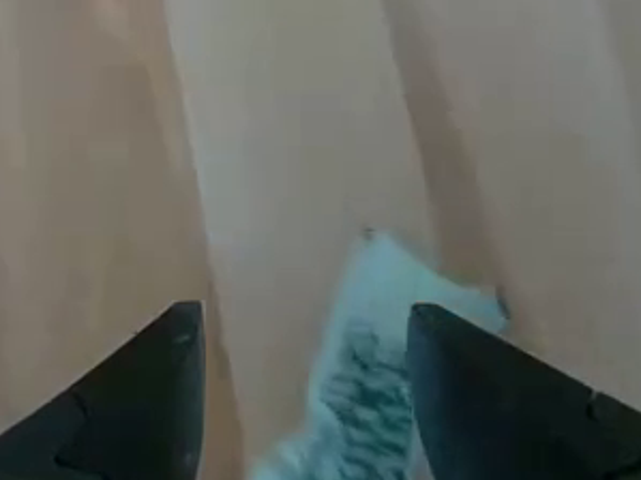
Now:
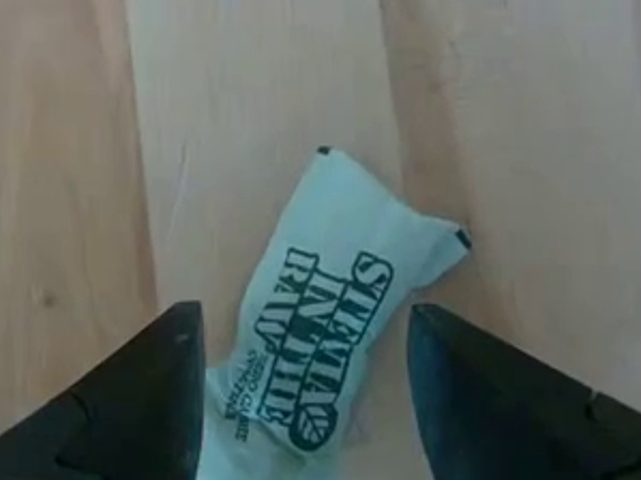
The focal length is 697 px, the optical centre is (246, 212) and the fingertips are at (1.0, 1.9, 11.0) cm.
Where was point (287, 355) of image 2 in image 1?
[356, 424]
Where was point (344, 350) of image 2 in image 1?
[406, 417]
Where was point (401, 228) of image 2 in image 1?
[442, 297]
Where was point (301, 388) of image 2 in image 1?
[371, 455]
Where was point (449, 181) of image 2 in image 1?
[481, 255]
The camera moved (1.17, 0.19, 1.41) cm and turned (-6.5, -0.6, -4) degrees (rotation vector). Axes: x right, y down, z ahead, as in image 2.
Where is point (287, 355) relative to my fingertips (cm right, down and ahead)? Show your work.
Same point in image 1: (356, 424)
Lens distortion: small
Corrected for the turn = (356, 424) rotated by (6.5, 0.6, 4) degrees = (348, 348)
Shift in x = 348 - 287 = 61 px
Pixels from centre = 348 - 246 = 102 px
Depth = (focal length * move right - pixels from centre * move ahead) / shift = (697 * 1.17 - 102 * 1.41) / 61 = (815.49 - 143.82) / 61 = 671.67 / 61 = 11.0 cm
Right of the camera = (x - centre x) * depth / focal length = (287 - 246) * 11.0 / 697 = 0.6 cm
Down from the camera = (y - centre y) * depth / focal length = (355 - 212) * 11.0 / 697 = 2.3 cm
Offset = (right, down, depth) - fingertips = (0.6, 2.3, 11.0) - (1.0, 1.9, 11.0) = (-0.4, 0.4, 0.0) cm
Between the fingers? yes
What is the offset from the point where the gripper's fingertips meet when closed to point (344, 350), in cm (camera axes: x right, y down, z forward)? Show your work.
Same point in image 1: (406, 417)
Lens distortion: small
Corrected for the turn = (406, 417) rotated by (6.5, 0.6, 4) degrees = (398, 344)
Shift in x = 398 - 344 = 54 px
Pixels from centre = 398 - 246 = 152 px
Depth = (focal length * move right - pixels from centre * move ahead) / shift = (697 * 1.17 - 152 * 1.41) / 54 = (815.49 - 214.32) / 54 = 601.17 / 54 = 11.1 cm
Right of the camera = (x - centre x) * depth / focal length = (344 - 246) * 11.1 / 697 = 1.6 cm
Down from the camera = (y - centre y) * depth / focal length = (350 - 212) * 11.1 / 697 = 2.2 cm
Offset = (right, down, depth) - fingertips = (1.6, 2.2, 11.1) - (1.0, 1.9, 11.0) = (0.6, 0.3, 0.1) cm
Between the fingers? yes
